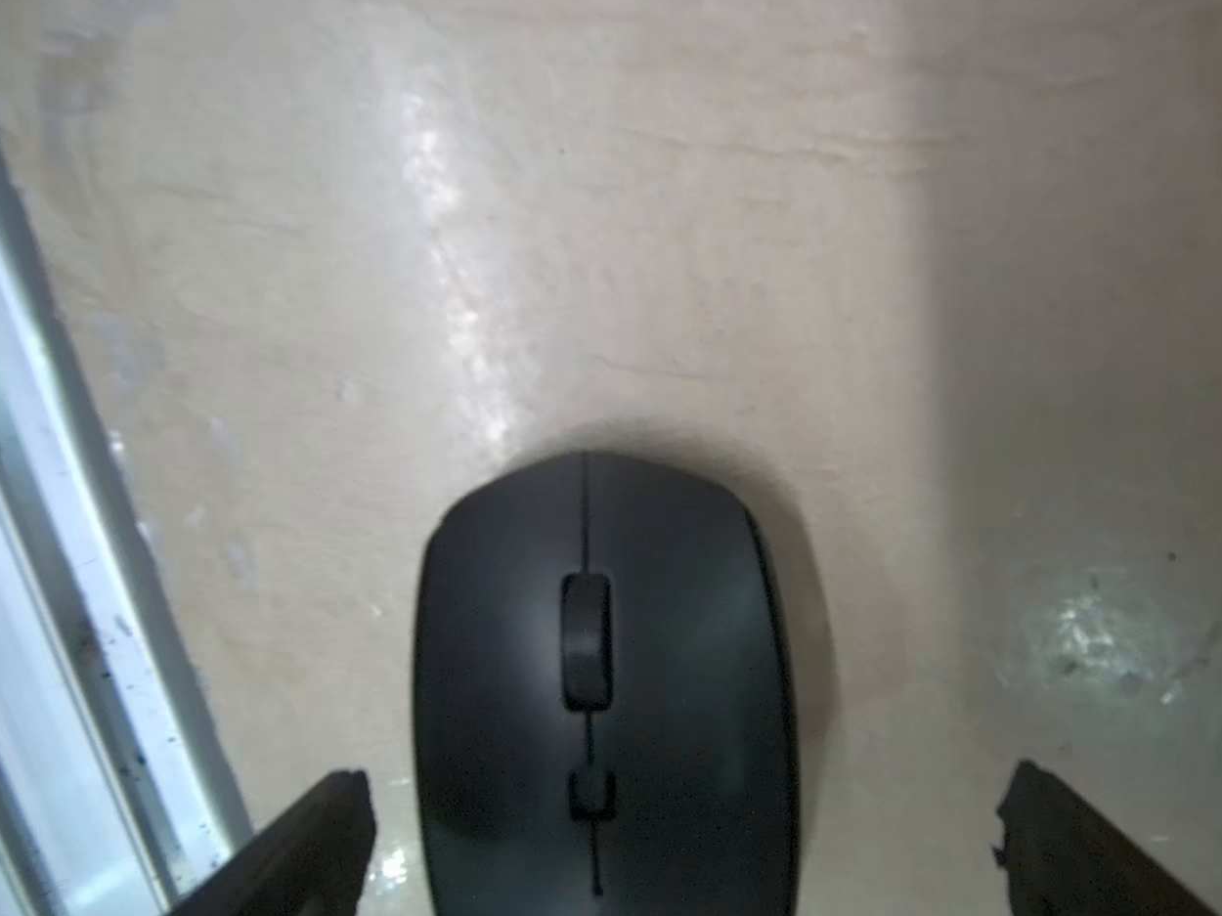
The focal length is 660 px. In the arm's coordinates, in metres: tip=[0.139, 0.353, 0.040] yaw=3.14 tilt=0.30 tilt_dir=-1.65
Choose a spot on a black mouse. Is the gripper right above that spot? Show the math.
Black mouse: at (602, 733)
Where the gripper would land: (689, 819)
Gap right in the picture: about -0.013 m
Gap up in the picture: about 0.013 m
Picture right, in the arm's axes = (cos(yaw), sin(yaw)) = (cos(3.14), sin(3.14)) = (-1.000, 0.002)
Picture up, in the arm's axes = (-sin(yaw), cos(yaw)) = (-0.002, -1.000)
Move = gap right * picture right + gap up * picture up = -0.013 * (-1.000, 0.002) + 0.013 * (-0.002, -1.000) = (0.013, -0.013) m
Goal = tip + move = (0.139, 0.353) + (0.013, -0.013) = (0.152, 0.340) m
Distance to move = sqrt(0.013^2 + (-0.013)^2) = 0.018 m
Lined up (within 0.02 m)? 0.018 < 0.02, so yes
